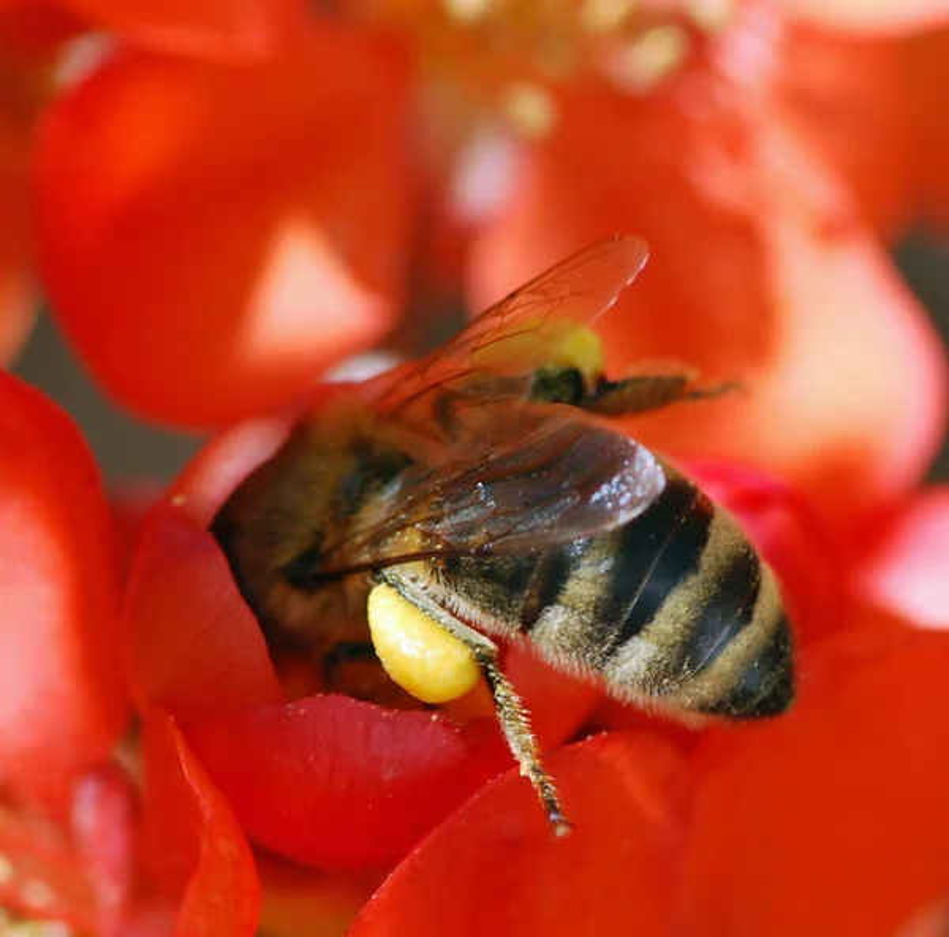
Now find how far the honey bee at column 516, row 518 is from the red petal at column 739, row 292. Measure in centimeters. Number only.
2.6
What's the camera depth reading for the crumpled red petal at column 228, row 220? Measure in centimeters. Number only.
6.7
depth check: the honey bee at column 516, row 518 vs the red petal at column 739, row 292, which is farther
red petal
For this image, determine the depth of the spot at pixel column 565, row 584. Measure in centimeters. Number only.
5.0
Q: distance between the crumpled red petal at column 228, row 220 and the spot at pixel column 459, row 667? Measure in centimeters. Number only.
2.0
At what distance from the camera does the spot at pixel column 239, row 624 appear? Measure in centimeters. Number only.
5.0
